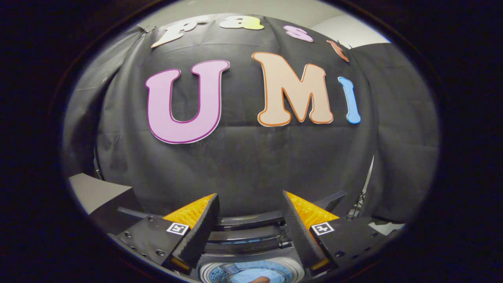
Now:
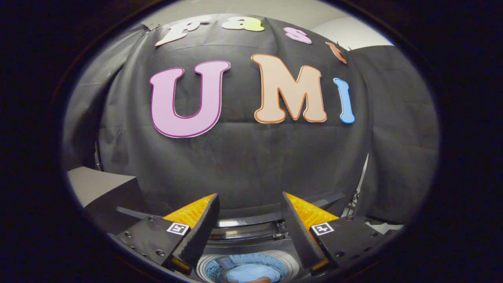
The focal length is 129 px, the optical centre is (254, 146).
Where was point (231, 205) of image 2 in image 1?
[233, 212]
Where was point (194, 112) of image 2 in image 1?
[192, 116]
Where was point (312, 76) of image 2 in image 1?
[316, 75]
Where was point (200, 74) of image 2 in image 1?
[198, 75]
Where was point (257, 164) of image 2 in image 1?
[262, 171]
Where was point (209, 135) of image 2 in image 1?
[209, 140]
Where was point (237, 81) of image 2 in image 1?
[238, 82]
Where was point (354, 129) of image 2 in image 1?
[360, 129]
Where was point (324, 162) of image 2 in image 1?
[331, 165]
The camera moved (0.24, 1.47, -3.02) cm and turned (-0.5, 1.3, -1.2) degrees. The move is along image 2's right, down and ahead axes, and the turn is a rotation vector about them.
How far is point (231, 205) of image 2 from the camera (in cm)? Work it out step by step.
Same point in image 1: (233, 212)
Lens distortion: too large to triangulate
Depth by eye ≈ 43.9 cm
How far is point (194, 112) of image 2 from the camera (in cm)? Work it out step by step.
Same point in image 1: (192, 116)
Lens distortion: too large to triangulate
Depth by eye ≈ 36.3 cm
